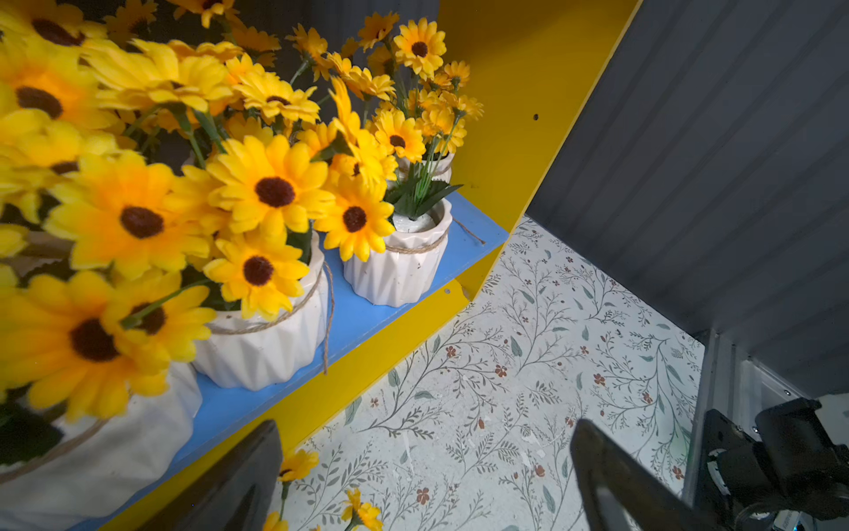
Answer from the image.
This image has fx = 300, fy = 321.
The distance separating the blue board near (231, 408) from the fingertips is 16 centimetres.
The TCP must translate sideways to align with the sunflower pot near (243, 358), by 10 centimetres left.
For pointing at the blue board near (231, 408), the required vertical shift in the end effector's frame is down.
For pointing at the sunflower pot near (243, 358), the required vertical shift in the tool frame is down.
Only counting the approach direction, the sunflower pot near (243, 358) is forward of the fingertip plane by 6 centimetres.
